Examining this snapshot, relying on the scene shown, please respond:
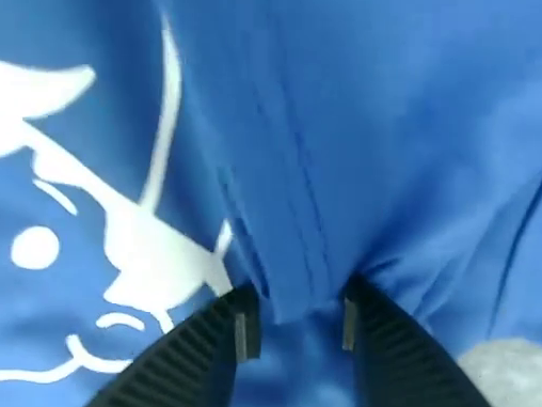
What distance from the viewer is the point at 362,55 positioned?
101 mm

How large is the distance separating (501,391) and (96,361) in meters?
0.12

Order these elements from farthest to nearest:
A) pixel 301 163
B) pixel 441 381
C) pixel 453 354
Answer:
pixel 453 354 > pixel 301 163 > pixel 441 381

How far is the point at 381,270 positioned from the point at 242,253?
0.04 metres

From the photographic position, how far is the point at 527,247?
0.12 meters

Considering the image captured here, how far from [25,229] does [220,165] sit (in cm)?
4.9

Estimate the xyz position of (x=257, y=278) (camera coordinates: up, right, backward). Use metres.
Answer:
(-0.019, -0.003, -0.123)

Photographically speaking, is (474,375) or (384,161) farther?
(474,375)

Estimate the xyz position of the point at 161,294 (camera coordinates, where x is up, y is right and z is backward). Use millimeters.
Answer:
(-23, -28, -125)

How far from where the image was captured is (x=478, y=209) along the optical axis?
112 millimetres

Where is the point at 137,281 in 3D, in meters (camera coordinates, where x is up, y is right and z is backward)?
(-0.020, -0.034, -0.123)

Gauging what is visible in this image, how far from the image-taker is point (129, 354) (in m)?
0.13

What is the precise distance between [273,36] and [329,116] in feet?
0.07

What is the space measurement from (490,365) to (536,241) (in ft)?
0.16

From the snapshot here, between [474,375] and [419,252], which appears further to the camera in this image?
[474,375]

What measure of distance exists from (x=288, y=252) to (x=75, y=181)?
5.2 cm

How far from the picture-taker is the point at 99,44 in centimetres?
9.8

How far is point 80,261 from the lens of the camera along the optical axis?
120mm

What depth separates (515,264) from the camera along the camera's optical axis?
4.76 inches

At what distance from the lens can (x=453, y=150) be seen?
110 mm

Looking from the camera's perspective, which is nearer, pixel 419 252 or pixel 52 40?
pixel 52 40

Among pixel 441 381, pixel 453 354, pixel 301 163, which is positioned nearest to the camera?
pixel 441 381

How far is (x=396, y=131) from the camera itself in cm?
11.0
